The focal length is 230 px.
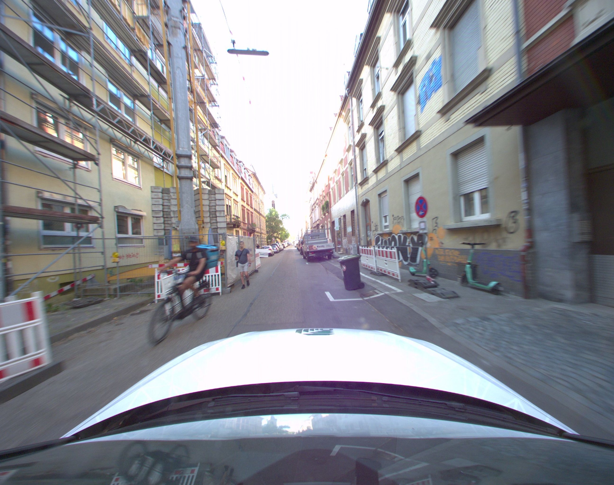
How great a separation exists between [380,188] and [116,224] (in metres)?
12.2

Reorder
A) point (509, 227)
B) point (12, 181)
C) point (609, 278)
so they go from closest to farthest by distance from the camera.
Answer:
point (609, 278)
point (509, 227)
point (12, 181)

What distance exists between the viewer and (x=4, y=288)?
5.53 meters

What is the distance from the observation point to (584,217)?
13.2ft

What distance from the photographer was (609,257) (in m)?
3.81

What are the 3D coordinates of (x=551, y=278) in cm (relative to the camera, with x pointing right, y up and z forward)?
(452, -70, 432)

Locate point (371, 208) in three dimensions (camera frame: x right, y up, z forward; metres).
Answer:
(3.64, 1.97, 13.96)

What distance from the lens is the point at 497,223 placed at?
537cm

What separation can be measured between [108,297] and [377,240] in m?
12.0

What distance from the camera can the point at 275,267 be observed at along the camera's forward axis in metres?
14.5

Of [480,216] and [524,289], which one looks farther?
[480,216]

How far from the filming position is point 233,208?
93.5 ft

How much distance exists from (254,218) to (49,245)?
3677cm

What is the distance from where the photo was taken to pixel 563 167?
4074 mm

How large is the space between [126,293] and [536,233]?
11203 millimetres

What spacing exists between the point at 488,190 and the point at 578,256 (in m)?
2.18

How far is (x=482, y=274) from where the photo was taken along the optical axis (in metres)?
5.73

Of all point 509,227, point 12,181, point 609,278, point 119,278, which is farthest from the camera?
point 119,278

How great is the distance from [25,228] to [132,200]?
4.50 meters

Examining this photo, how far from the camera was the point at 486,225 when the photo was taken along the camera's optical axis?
568 centimetres

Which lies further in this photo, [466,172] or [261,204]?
[261,204]

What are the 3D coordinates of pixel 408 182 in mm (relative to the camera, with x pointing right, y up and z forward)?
(4131, 2458, 9729)

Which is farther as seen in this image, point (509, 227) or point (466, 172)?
point (466, 172)
